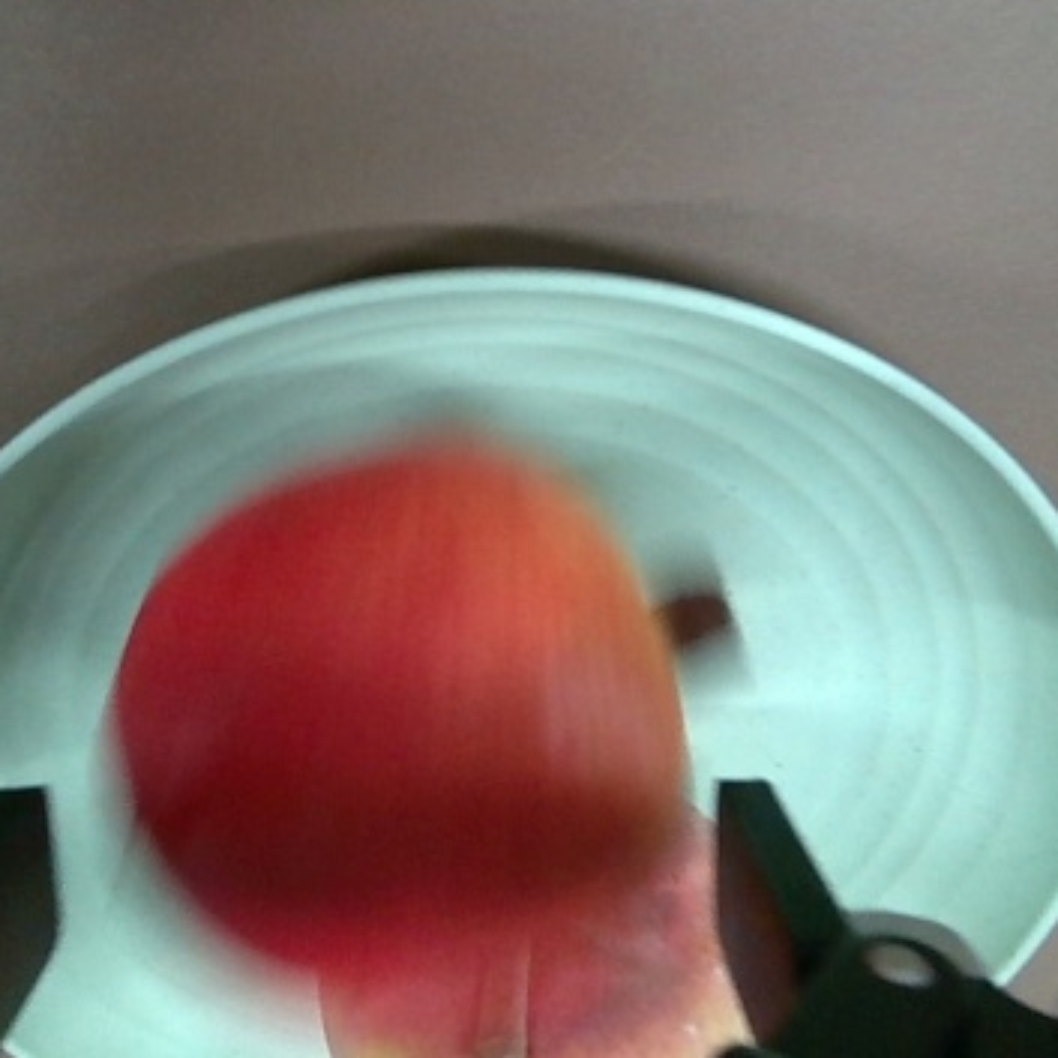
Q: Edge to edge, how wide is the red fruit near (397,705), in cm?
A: 7.8
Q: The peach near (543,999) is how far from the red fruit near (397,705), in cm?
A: 5.2
